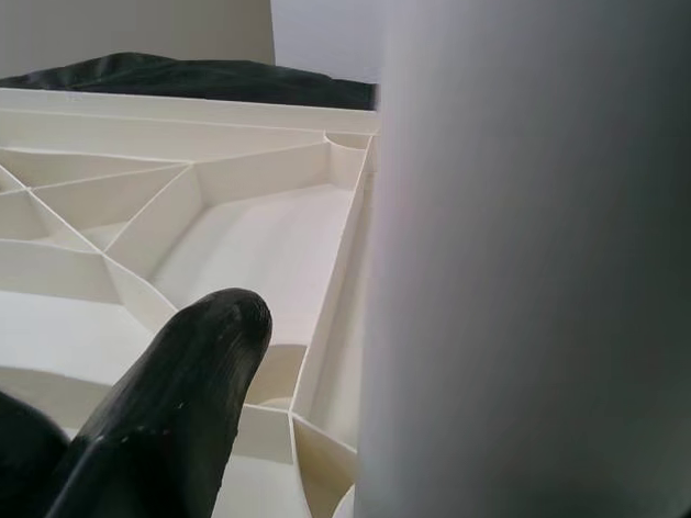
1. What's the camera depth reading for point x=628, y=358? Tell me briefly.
I'd estimate 5.2 centimeters.
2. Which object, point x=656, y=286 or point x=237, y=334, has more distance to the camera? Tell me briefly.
Point x=237, y=334, by depth.
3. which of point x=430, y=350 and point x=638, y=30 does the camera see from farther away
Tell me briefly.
point x=430, y=350
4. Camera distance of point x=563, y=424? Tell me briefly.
I'd estimate 5.7 centimeters.
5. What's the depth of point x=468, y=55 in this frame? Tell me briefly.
Looks like 4.6 centimeters.
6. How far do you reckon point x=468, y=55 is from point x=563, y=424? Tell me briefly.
I get 4.6 centimeters.
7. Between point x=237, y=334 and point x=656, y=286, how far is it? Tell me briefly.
Best guess: 6.2 centimeters.
